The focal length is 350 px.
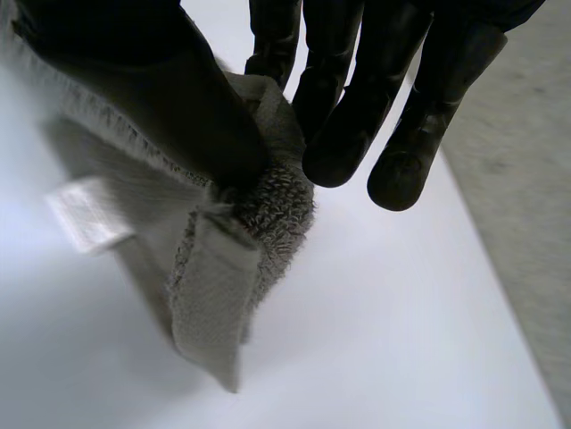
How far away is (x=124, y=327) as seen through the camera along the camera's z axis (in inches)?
9.77

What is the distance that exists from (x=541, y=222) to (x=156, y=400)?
581 millimetres

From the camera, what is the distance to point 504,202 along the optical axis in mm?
573

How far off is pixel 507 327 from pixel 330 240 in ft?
1.200

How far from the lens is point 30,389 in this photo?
0.696 ft

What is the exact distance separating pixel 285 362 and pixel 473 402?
27.8 cm

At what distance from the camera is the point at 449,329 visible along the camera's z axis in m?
0.452

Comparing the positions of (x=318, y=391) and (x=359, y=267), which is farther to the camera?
(x=359, y=267)

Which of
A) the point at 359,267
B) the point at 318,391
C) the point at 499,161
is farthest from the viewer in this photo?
the point at 499,161

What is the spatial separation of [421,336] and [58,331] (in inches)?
14.49

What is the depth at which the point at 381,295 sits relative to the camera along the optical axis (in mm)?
410

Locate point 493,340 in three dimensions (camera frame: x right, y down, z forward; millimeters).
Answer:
(310, 188, 511)

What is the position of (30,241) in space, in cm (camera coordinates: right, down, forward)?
(-17.4, 2.1, 24.0)

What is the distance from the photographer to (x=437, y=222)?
1.803 ft

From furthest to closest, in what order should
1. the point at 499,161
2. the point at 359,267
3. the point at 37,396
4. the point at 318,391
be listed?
the point at 499,161
the point at 359,267
the point at 318,391
the point at 37,396

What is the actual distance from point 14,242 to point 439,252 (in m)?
0.504

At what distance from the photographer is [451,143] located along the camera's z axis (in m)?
0.628

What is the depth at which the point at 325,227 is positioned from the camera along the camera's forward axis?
1.349 ft

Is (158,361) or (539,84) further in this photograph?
(539,84)

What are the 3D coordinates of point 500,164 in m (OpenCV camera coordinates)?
(0.357, -0.078, 0.572)

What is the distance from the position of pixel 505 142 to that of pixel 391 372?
1.382 feet

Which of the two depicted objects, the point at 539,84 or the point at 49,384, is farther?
the point at 539,84

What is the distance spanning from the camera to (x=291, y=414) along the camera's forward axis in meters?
0.286
